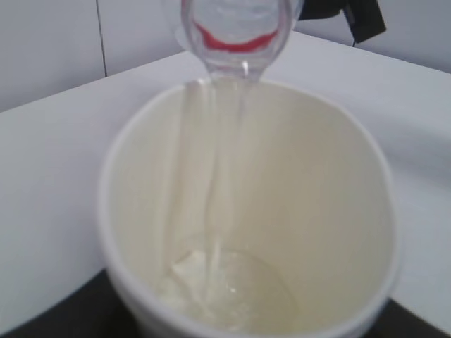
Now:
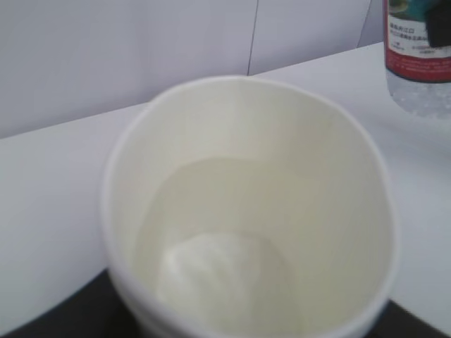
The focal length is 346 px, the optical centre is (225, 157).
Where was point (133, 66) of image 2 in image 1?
out of view
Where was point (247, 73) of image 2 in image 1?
[105, 74]
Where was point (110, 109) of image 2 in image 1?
out of view
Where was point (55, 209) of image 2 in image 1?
out of view
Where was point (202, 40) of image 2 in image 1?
[29, 43]
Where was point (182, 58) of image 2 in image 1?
[7, 67]
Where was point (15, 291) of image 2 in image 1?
out of view
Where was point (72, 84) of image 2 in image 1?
out of view
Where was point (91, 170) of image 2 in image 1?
out of view
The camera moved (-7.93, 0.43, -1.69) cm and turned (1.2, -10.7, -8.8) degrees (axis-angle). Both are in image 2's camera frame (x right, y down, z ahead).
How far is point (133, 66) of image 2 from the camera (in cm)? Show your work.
Match in image 1: out of view, so can't triangulate
Estimated depth ≈ 34.2 cm
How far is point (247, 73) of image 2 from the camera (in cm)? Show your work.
Match in image 1: (105, 74)
Lens distortion: small
With the camera's turn undone = (105, 74) rotated by (-1.2, 10.7, 8.8) degrees = (187, 73)
Shift in x = 187 − 247 = -60 px
Pixels from centre = 187 − 225 = -38 px
Depth = (focal length × move right − pixels from centre × move ahead) ÷ shift = (346 × (-7.93) − (-38) × (-1.69)) ÷ (-60) = (-2743.78 − 64.22) ÷ (-60) = -2808 ÷ (-60) = 46.8 cm
